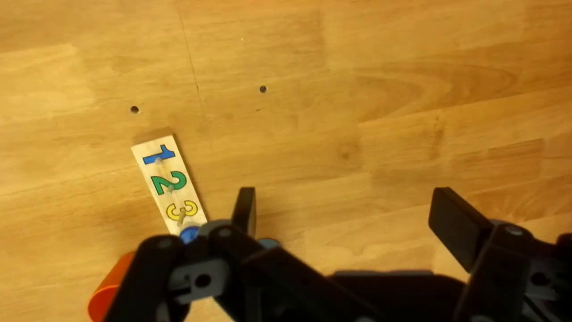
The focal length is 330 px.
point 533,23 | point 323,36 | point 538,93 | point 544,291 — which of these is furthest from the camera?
point 538,93

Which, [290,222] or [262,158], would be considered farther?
[290,222]

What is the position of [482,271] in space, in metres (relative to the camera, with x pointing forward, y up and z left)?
(0.087, -0.029, -0.052)

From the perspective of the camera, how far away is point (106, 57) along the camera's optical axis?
14.93 inches

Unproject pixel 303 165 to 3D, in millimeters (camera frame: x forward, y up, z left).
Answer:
(465, -5, -23)

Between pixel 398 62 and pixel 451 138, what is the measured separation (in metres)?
0.15

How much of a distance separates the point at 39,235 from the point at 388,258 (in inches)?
20.45

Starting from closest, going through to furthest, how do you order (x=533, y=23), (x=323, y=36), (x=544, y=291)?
(x=544, y=291) → (x=323, y=36) → (x=533, y=23)

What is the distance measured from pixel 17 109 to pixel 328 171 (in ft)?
1.29

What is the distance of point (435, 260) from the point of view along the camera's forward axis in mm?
566

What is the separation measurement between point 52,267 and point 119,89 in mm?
279

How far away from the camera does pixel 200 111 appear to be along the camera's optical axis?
1.365 ft

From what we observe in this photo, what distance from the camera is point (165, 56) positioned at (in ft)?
1.27

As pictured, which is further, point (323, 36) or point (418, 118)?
point (418, 118)

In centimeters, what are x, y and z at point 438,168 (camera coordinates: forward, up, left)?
(50.0, -0.9, -23.0)

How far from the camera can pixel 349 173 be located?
481mm

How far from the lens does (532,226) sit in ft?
1.86

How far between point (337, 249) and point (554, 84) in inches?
15.81

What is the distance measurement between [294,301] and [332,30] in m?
0.39

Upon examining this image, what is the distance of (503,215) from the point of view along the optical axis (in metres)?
0.55

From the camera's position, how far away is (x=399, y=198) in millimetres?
510

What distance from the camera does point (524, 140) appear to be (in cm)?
50.3

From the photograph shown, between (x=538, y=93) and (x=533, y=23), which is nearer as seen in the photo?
(x=533, y=23)
